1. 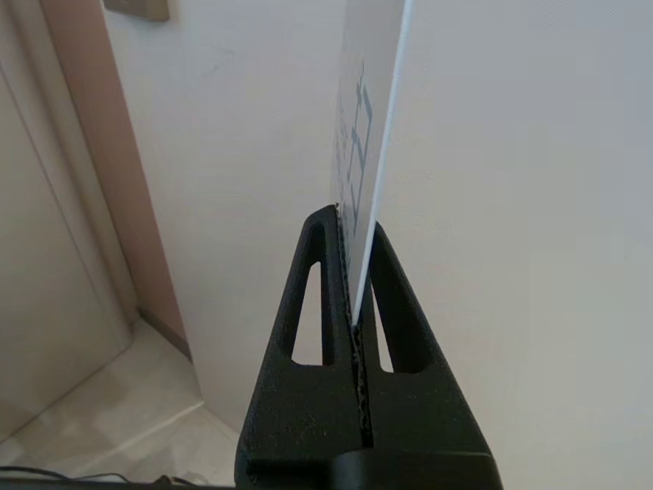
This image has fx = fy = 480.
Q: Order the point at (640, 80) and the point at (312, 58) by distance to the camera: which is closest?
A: The point at (640, 80)
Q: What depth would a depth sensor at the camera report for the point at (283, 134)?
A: 445 mm
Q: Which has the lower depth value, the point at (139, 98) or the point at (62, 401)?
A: The point at (139, 98)
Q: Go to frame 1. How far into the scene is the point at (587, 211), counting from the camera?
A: 325 mm
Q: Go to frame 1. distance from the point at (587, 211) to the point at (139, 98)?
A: 477 mm
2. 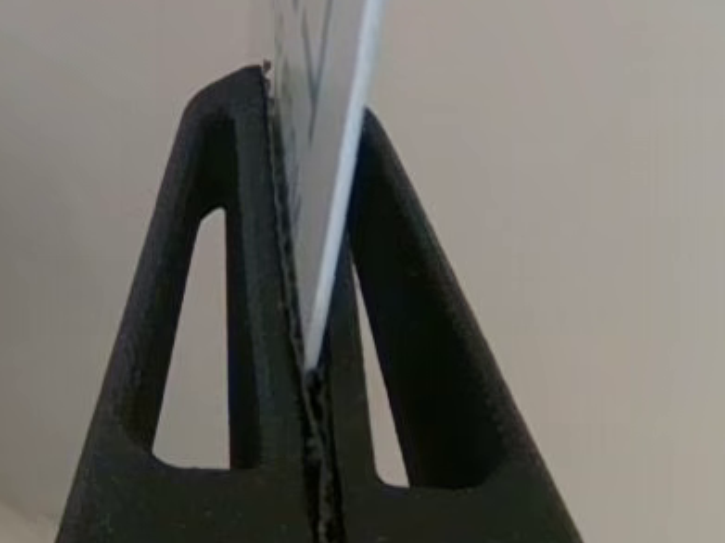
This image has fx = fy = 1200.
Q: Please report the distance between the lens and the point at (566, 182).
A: 485 mm
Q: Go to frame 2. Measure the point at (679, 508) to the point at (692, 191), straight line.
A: 193 mm
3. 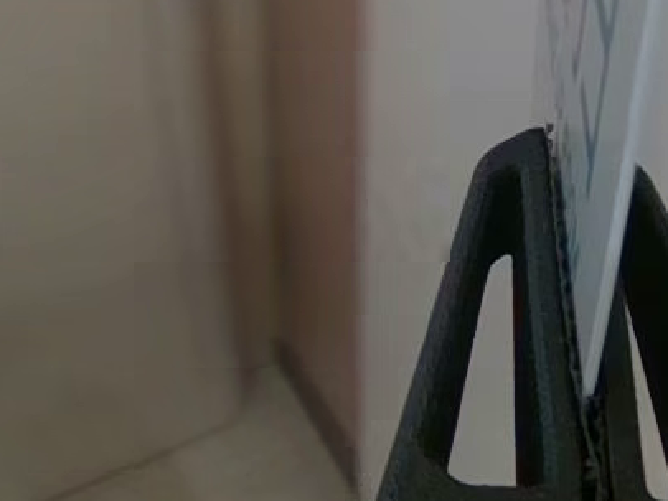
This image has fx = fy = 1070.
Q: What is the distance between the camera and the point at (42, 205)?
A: 900 mm
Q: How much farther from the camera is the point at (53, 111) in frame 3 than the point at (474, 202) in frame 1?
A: 478 mm
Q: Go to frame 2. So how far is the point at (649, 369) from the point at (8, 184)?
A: 391 mm
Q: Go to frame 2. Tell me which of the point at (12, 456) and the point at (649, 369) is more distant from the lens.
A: The point at (12, 456)
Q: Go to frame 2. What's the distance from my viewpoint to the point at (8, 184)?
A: 712 mm
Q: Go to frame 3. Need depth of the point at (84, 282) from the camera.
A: 977 mm
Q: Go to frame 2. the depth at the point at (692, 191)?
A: 459 mm
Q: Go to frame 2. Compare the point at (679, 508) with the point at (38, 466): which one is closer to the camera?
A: The point at (679, 508)
